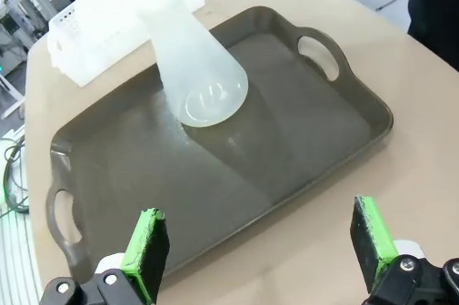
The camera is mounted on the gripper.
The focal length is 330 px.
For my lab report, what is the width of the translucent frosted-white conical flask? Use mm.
73 millimeters
